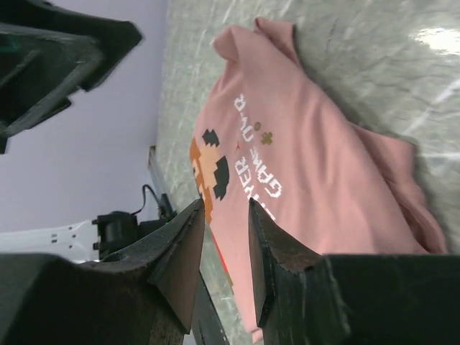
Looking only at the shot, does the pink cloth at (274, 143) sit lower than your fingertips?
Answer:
No.
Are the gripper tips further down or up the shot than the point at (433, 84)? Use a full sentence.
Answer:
The gripper tips are further down in the shot.
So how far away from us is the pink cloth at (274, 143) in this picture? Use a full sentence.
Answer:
The depth of the pink cloth is 21 centimetres.
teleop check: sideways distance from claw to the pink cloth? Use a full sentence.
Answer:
The left-right offset of the pink cloth with respect to the end effector is 3 centimetres to the right.
